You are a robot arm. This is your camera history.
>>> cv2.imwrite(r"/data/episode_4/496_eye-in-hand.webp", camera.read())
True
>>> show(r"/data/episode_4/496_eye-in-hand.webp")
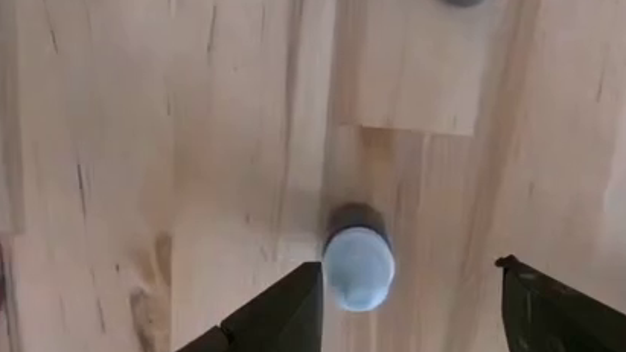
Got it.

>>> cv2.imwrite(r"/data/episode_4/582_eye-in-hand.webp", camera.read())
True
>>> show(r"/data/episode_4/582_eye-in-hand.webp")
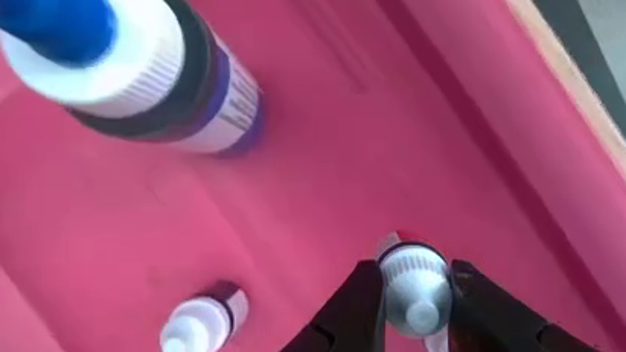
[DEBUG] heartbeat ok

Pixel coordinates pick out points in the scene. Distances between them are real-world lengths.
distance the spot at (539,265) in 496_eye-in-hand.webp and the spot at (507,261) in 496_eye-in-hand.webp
1.3 cm
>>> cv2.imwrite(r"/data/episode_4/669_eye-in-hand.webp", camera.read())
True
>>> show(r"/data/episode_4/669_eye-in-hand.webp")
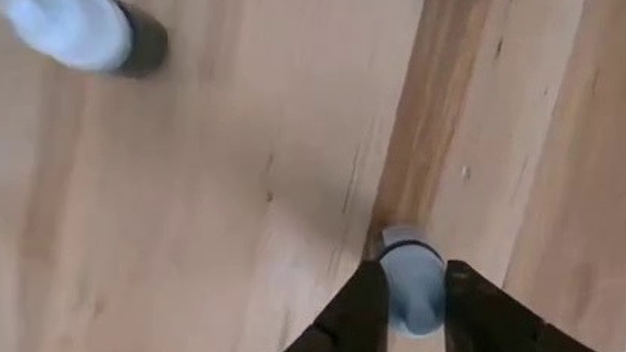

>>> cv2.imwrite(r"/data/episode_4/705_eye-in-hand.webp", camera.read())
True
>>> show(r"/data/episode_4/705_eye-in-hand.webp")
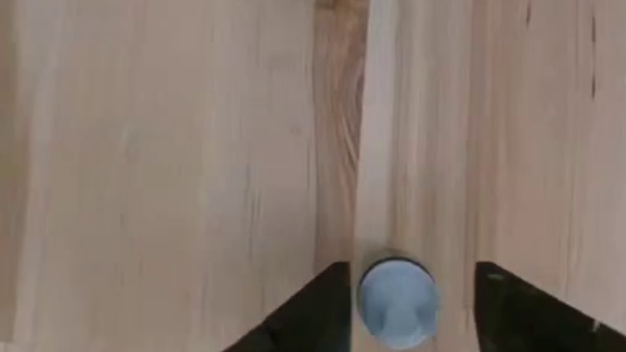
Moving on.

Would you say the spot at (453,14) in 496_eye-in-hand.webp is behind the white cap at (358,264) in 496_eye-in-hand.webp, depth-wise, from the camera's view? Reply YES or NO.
YES
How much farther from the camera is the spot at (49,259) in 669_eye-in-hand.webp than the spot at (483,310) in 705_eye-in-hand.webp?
6.4 cm
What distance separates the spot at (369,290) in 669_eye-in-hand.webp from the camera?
8.7 cm
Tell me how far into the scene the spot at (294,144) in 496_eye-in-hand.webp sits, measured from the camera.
14.8 cm
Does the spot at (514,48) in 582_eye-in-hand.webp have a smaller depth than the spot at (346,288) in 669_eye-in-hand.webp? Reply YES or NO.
NO
